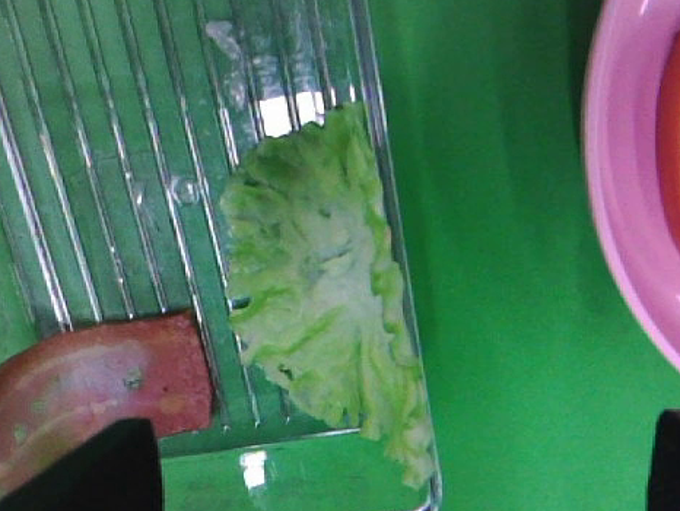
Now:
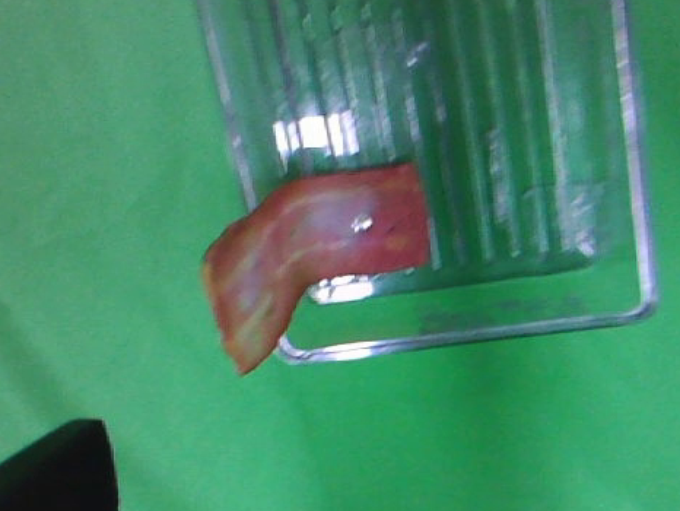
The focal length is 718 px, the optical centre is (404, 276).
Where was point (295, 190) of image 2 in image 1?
[43, 349]
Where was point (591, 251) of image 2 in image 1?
hidden
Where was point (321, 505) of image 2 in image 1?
out of view
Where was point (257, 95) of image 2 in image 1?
out of view
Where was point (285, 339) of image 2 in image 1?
out of view
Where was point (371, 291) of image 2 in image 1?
hidden
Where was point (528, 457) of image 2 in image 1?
out of view
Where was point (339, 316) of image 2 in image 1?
hidden
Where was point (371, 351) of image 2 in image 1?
out of view
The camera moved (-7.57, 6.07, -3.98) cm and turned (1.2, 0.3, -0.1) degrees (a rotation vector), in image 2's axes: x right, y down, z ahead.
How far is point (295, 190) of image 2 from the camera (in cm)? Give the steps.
Match in image 1: (43, 349)
Lens distortion: small
Corrected for the turn = (43, 349) rotated by (-1.2, -0.3, 0.1) degrees = (37, 364)
Shift in x = 37 - 295 = -258 px
Pixels from centre = 37 - 404 = -367 px
Depth = (focal length × move right - pixels from centre × move ahead) / shift = (718 × (-7.57) - (-367) × (-3.98)) / (-258) = (-5435.26 - 1460.66) / (-258) = -6895.92 / (-258) = 26.7 cm
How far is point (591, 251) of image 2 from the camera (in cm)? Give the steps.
Match in image 1: hidden, so can't triangulate
Depth by eye ≈ 28.9 cm
